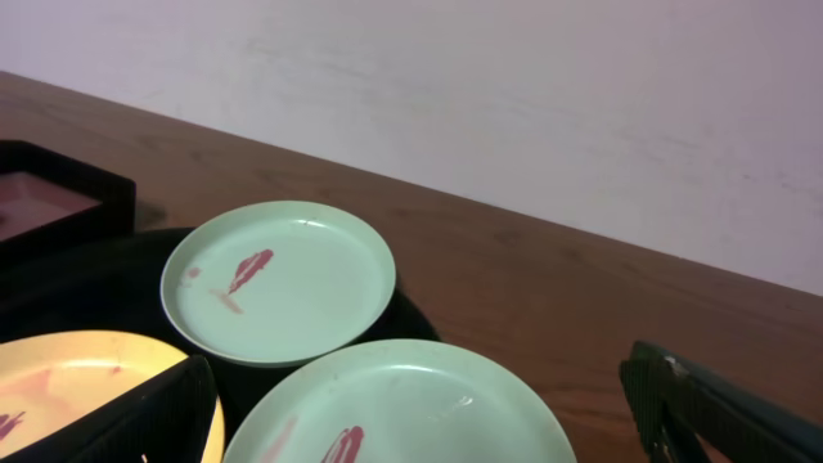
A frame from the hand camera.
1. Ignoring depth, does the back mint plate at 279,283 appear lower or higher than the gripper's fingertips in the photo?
Higher
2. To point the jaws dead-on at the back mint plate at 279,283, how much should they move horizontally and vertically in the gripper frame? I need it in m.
Left by 0.109m, down by 0.116m
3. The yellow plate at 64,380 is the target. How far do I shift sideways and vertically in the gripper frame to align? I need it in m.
Left by 0.211m, down by 0.118m
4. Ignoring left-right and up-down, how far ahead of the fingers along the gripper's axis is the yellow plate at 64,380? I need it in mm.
Around 119mm
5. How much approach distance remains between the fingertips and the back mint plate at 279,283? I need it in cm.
Around 22.8cm
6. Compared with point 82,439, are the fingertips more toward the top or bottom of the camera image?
Top
